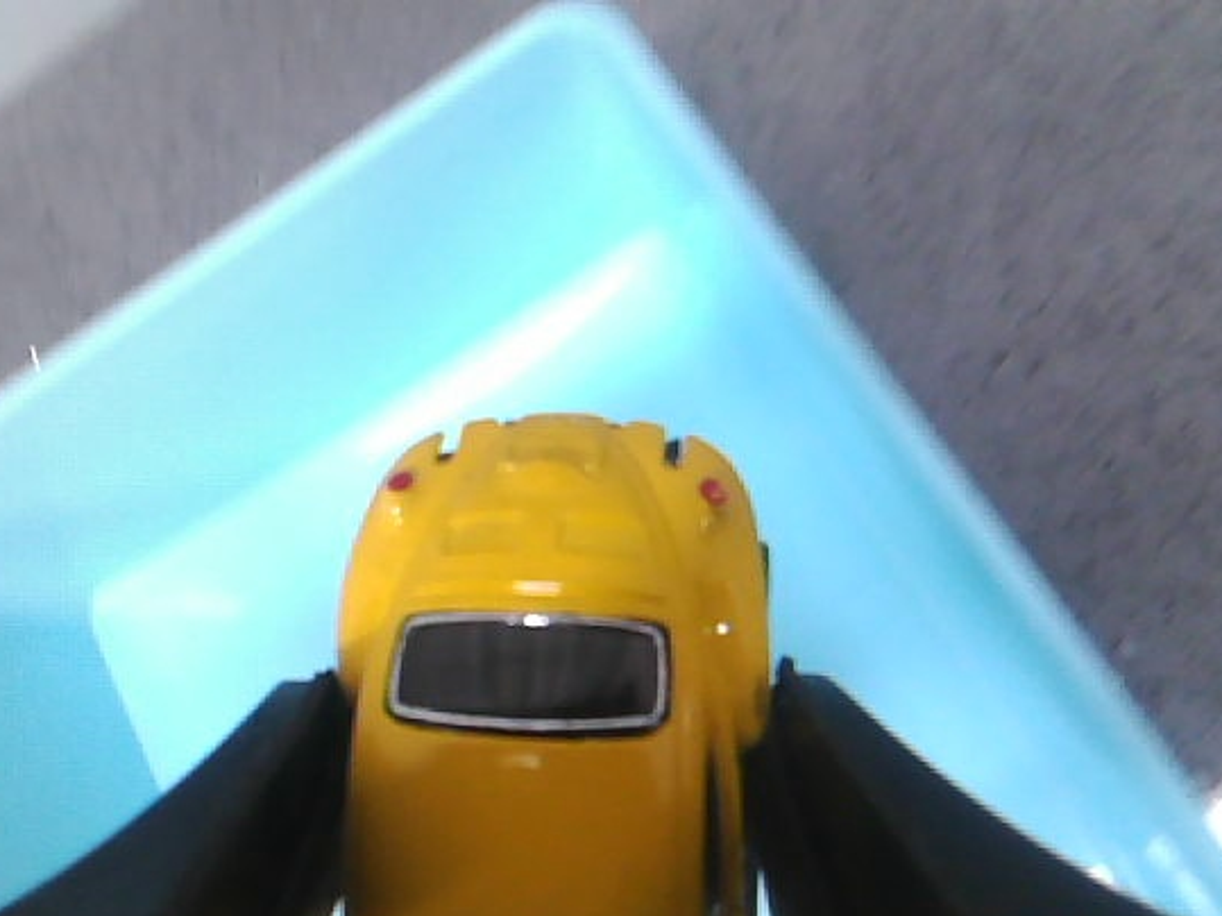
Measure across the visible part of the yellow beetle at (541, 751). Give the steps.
Actual span ≈ 3.8 cm
Edge pixels: (354, 751), (740, 751)
Span in the image = 740 - 354 = 386 px
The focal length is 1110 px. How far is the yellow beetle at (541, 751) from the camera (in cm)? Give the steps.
Depth = focal length · actual span / span in the image = 1110 · 3.8 / 386 = 10.9 cm
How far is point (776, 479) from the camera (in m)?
0.30
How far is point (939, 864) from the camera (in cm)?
8.0
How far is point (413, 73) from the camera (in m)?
0.35
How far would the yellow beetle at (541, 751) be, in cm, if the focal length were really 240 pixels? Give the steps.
Depth = focal length · actual span / span in the image = 240 · 3.8 / 386 = 2.4 cm
